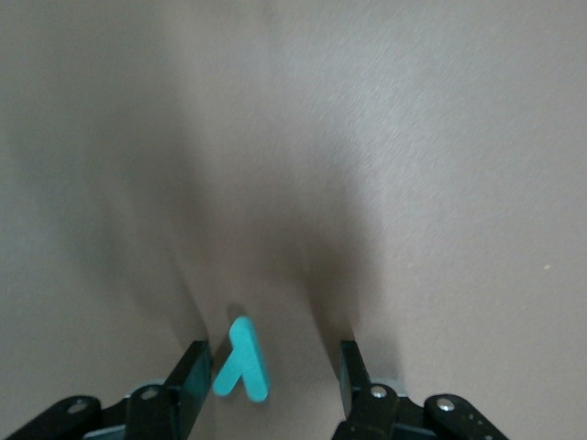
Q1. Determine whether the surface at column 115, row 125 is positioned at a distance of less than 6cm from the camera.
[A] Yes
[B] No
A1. [B]

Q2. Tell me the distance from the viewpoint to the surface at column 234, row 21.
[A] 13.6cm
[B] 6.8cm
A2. [A]

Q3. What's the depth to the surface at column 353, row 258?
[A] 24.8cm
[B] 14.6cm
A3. [B]

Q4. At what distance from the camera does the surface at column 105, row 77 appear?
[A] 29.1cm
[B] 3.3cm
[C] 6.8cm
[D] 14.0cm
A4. [D]

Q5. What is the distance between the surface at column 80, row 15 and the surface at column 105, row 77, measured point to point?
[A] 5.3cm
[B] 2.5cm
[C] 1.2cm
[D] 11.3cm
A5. [B]

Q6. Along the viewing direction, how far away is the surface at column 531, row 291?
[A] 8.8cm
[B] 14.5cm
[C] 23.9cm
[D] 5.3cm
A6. [B]

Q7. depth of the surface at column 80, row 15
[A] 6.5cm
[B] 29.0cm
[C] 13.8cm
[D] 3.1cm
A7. [C]

